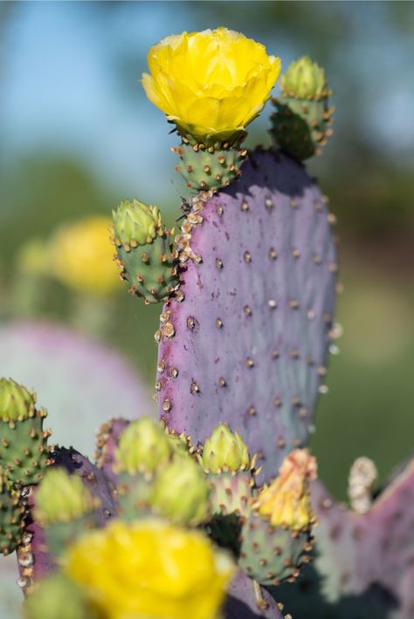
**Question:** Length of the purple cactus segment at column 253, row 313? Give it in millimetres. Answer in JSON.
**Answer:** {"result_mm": 181}

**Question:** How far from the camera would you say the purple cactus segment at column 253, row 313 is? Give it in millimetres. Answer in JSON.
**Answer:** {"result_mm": 824}

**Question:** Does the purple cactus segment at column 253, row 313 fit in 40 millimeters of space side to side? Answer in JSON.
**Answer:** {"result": false}

